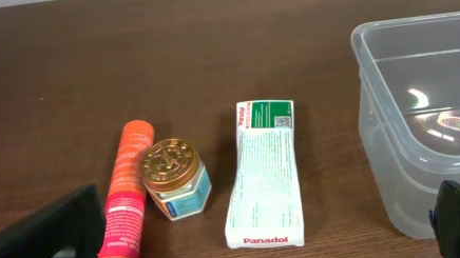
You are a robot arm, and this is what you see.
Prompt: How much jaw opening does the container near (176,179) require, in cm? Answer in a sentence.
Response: The breadth of the container near (176,179) is about 4.0 centimeters.

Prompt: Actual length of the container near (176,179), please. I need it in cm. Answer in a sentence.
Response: At its longest, the container near (176,179) measures roughly 6.0 centimeters.

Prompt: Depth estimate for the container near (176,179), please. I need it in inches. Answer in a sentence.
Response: In this image, the depth of the container near (176,179) is roughly 9.1 inches.

